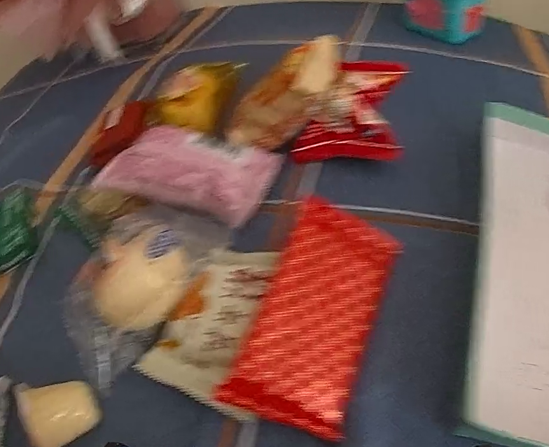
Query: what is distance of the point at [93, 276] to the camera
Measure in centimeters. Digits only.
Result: 20.1
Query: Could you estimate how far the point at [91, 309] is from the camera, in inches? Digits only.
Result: 7.7
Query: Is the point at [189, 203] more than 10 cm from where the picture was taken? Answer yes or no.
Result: yes
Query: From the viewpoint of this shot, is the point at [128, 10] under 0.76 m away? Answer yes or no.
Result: yes
